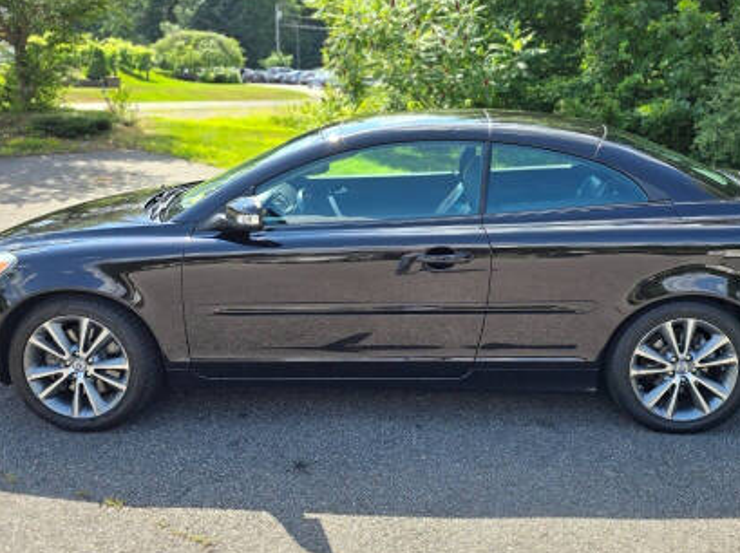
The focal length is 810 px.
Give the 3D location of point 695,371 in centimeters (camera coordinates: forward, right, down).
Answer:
(368, 151, 44)

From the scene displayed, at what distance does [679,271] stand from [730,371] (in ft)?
1.77

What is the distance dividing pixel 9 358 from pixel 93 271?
59 cm

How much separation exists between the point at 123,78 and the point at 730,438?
4508 centimetres

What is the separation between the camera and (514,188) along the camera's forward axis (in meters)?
3.72

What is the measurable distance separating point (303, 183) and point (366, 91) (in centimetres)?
716

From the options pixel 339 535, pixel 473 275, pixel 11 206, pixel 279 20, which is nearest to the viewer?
pixel 339 535

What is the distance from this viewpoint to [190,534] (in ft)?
10.1

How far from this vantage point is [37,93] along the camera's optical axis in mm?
16111

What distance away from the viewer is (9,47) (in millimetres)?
16498

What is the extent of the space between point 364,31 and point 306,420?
726 cm

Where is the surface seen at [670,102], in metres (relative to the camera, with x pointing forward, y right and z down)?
(10.05, 3.85, -2.24)

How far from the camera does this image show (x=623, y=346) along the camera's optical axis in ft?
12.1

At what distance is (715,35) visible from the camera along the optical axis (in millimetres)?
9963

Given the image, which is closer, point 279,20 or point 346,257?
point 346,257

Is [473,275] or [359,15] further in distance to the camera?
[359,15]

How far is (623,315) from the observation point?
3656mm

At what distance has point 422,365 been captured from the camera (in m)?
3.77

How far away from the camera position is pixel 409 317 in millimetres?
3697

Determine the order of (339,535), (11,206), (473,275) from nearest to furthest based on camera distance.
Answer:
(339,535), (473,275), (11,206)

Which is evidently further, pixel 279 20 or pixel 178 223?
pixel 279 20

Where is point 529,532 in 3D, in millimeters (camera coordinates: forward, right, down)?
(3023, 595, 951)

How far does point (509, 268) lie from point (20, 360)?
2277 millimetres
